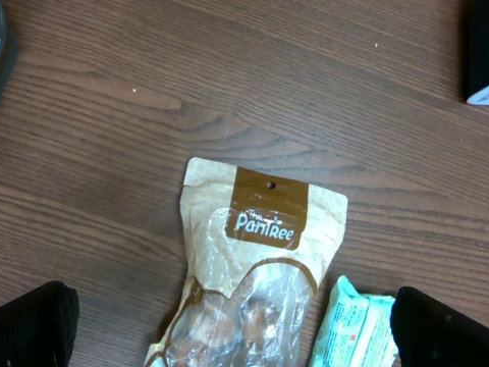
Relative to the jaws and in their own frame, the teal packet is 11.0 centimetres to the right, 18.2 centimetres down and 12.7 centimetres forward.
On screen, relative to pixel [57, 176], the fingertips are lower.
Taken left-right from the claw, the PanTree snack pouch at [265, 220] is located 3.0 centimetres to the right.
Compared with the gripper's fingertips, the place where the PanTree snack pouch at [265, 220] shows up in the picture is higher.
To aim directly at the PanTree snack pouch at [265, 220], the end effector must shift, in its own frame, down.
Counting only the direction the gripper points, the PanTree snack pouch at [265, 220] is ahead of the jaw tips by 17.1 centimetres.
